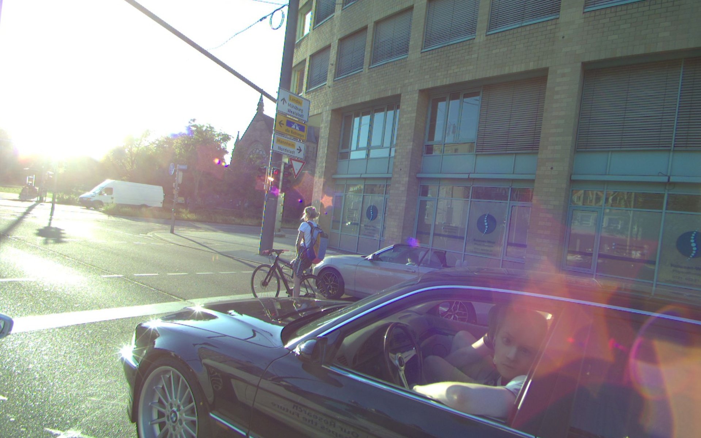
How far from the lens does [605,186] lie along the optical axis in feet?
35.2

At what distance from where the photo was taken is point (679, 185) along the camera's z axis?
386 inches

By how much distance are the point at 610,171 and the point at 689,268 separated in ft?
10.4

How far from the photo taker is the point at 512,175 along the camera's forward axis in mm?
12109

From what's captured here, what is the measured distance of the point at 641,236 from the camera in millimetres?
10260

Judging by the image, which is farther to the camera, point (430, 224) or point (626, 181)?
point (430, 224)

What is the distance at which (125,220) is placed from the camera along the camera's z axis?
2275 cm

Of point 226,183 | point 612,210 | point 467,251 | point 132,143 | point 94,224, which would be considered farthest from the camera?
point 132,143

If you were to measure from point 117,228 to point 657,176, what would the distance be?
71.6 feet

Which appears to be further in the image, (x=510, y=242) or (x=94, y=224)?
(x=94, y=224)

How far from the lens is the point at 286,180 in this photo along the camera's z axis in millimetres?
23318

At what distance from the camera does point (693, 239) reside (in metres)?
9.59

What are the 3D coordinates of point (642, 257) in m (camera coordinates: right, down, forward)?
(8.22, 0.78, 10.19)

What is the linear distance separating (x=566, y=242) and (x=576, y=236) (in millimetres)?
320

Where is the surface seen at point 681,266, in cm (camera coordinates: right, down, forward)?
(887, 99, 972)

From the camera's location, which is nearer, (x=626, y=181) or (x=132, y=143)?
(x=626, y=181)

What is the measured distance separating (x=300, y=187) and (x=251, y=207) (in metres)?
19.9

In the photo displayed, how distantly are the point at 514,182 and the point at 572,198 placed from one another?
1.81 m

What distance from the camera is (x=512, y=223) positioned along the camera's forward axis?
1235 cm

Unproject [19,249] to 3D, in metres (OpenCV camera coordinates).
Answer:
(-7.67, 0.47, 8.31)

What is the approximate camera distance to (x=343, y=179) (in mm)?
18381

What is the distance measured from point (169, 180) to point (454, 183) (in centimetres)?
7129

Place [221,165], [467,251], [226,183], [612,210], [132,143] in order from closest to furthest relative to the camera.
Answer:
[612,210]
[467,251]
[221,165]
[226,183]
[132,143]
